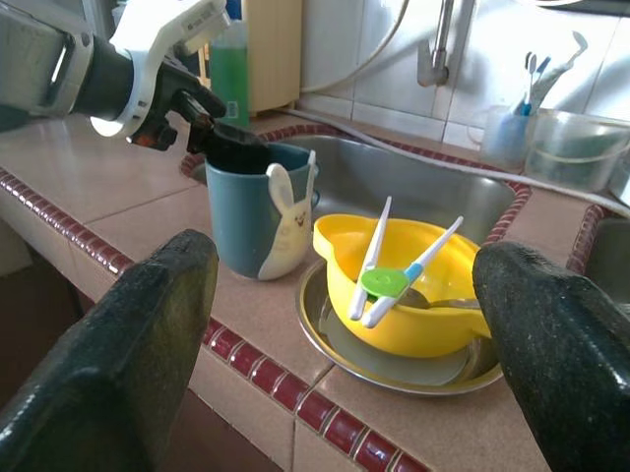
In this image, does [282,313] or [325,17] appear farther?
[325,17]

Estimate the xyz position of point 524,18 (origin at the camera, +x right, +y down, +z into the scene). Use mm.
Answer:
(298, -302, 562)

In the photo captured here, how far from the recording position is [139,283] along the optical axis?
68 mm

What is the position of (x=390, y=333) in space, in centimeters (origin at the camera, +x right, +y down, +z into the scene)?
(4.1, 5.7, 21.6)

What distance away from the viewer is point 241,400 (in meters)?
0.258

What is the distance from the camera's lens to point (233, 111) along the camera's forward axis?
0.634m

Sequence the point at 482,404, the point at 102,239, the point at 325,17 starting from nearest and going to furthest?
the point at 482,404
the point at 102,239
the point at 325,17

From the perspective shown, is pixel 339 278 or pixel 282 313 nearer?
pixel 339 278

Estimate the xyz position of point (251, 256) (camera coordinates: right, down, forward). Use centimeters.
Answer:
(-4.7, 1.9, 29.1)

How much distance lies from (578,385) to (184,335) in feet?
0.222

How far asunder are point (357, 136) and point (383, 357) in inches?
20.78

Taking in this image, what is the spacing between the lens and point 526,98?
53.7 cm

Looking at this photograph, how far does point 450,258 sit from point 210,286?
0.227 m

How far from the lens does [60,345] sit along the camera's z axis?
0.057 m

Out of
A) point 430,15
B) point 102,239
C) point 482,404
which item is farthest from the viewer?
point 430,15

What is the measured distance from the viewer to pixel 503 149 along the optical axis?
1.909ft

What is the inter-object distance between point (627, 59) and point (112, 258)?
0.652 metres

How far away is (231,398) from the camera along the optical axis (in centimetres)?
26.7

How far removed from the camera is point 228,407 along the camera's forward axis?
0.912ft

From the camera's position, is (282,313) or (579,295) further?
(282,313)

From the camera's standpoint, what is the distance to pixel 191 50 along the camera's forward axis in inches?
9.35

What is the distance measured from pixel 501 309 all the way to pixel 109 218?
0.401 m
